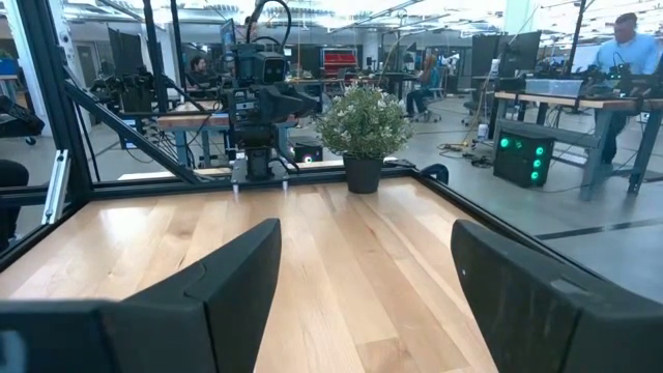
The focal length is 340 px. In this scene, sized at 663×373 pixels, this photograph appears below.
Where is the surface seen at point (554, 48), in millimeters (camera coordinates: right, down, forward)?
(2319, -1425, 3450)

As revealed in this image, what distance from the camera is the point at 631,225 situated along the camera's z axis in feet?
8.610

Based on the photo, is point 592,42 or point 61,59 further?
point 592,42

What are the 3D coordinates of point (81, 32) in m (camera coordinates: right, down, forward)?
(-2.632, -1.618, 3.521)

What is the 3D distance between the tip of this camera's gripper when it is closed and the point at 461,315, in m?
0.308

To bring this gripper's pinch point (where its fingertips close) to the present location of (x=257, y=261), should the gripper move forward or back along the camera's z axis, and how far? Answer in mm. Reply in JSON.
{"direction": "back", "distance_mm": 22}

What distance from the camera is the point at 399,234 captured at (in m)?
0.541

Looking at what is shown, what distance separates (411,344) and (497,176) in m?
3.782

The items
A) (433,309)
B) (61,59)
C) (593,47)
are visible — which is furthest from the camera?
(593,47)

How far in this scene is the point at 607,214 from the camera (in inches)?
110.37

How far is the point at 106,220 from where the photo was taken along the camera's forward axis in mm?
603

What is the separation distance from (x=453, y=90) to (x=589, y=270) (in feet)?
15.852

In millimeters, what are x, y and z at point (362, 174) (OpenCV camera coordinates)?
(65, -23, 695)

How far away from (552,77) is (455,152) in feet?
4.691

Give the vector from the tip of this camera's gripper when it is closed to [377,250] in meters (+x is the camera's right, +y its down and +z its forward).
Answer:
(0.058, 0.076, 0.386)

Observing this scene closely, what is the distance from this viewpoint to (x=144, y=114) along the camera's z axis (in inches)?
76.91

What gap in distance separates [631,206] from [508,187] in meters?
0.989

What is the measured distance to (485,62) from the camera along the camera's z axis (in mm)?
3816

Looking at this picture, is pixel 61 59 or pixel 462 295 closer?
pixel 462 295

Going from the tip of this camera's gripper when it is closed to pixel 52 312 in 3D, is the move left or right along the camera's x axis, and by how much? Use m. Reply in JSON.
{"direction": "left", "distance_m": 0.041}

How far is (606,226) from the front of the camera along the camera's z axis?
8.560ft

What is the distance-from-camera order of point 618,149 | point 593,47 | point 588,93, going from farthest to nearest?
point 618,149
point 593,47
point 588,93

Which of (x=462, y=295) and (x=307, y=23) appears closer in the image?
(x=462, y=295)

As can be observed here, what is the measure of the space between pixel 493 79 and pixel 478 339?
406.8cm

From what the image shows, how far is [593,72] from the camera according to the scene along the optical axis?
2.946 meters

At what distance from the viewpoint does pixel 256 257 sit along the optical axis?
0.285 ft

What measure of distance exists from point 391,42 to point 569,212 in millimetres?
2980
